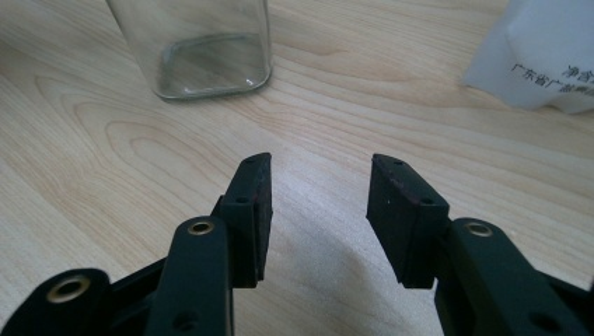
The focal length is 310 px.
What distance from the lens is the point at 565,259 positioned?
11.8 cm

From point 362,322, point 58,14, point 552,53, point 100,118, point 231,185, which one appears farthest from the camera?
point 58,14

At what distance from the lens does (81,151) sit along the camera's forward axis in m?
0.16

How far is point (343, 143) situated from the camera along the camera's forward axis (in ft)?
0.51

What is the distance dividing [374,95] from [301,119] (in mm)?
46

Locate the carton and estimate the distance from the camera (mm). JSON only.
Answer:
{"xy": [547, 56], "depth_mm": 141}

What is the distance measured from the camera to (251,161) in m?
0.10

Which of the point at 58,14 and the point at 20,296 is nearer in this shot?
the point at 20,296

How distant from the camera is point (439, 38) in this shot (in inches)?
8.18

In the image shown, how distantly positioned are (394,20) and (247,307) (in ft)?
0.70

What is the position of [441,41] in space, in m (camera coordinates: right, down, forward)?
(0.099, -0.086, 0.205)

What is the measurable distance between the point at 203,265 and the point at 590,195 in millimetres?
166

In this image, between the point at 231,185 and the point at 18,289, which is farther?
the point at 18,289

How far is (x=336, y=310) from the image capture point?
109 mm

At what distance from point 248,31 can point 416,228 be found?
12.2 cm

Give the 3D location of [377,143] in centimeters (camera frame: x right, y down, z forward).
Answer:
(4.1, -1.2, 15.4)

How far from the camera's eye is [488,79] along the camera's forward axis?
0.17 metres

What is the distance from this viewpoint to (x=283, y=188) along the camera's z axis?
140 millimetres
